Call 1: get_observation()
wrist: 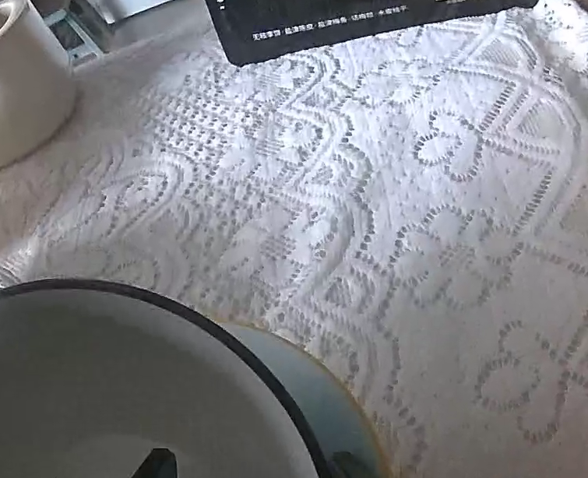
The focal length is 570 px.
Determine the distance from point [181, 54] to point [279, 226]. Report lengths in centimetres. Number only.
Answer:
23.2
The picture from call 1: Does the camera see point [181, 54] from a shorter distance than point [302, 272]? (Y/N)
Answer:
N.
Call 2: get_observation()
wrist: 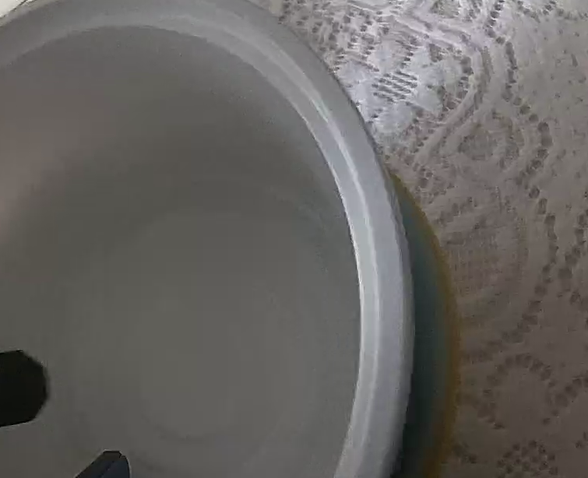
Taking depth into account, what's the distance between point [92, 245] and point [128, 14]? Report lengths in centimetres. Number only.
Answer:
6.1
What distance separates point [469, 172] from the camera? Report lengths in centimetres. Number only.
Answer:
20.0
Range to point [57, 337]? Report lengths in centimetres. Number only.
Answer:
14.4
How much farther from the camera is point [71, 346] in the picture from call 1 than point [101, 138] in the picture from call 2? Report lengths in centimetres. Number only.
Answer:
2.2
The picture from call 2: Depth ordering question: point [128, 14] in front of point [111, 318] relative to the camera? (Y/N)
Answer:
Y.
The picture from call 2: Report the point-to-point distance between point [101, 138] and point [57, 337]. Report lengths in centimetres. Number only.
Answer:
5.6
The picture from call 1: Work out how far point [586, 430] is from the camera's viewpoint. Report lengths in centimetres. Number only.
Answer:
19.5
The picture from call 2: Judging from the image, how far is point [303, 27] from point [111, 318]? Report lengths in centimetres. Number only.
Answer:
18.1
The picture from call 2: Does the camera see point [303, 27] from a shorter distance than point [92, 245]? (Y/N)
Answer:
N.
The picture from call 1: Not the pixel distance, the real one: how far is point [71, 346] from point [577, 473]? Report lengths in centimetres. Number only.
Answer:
18.1
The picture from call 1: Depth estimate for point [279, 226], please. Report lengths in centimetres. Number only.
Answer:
30.6
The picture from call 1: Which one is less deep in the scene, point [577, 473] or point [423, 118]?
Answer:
point [577, 473]
